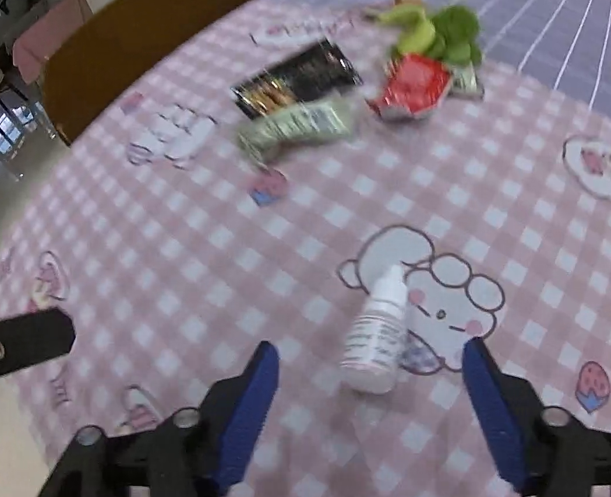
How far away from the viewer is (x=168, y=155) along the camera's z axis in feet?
0.773

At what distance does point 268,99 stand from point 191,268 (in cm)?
12.0

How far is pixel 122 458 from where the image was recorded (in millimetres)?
69

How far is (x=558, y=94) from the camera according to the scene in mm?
198

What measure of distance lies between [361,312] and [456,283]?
0.156ft

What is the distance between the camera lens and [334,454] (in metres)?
0.134

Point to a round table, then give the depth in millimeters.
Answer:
[570, 227], 153 millimeters

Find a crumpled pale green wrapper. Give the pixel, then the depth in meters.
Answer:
(296, 128), 0.213 meters

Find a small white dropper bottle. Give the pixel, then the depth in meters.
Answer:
(378, 332), 0.139 meters

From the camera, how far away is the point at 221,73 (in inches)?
10.64

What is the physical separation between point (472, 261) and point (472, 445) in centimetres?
8.7

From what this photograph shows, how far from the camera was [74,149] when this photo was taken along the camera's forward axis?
10.71 inches

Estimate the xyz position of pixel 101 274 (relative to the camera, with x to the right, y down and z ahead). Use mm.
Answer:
(-133, 15, 204)

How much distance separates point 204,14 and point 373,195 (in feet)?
1.169

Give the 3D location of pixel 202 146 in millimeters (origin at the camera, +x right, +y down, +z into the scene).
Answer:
(-72, -69, 232)

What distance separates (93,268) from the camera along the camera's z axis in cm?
20.8

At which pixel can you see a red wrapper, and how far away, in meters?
[413, 90], 0.203 meters

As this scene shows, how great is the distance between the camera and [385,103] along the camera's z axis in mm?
206

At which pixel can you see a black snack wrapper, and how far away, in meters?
[299,79], 0.228 meters

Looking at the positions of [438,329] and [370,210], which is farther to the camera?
[370,210]

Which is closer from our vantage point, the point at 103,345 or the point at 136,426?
the point at 136,426
